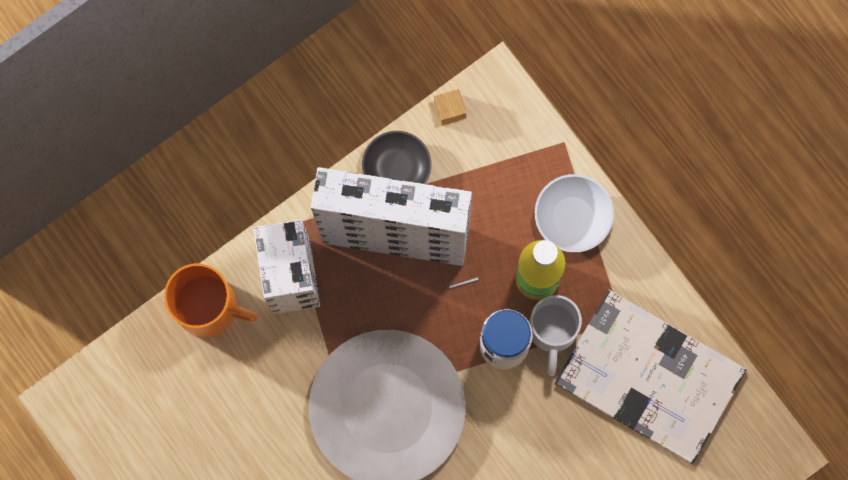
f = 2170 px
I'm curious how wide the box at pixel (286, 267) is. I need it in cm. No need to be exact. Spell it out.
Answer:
seven centimetres
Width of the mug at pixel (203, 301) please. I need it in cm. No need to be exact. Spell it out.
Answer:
ten centimetres
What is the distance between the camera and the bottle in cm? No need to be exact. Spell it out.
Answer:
two hundred seventy-six centimetres
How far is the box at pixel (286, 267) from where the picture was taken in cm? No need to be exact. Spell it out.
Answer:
two hundred seventy-eight centimetres
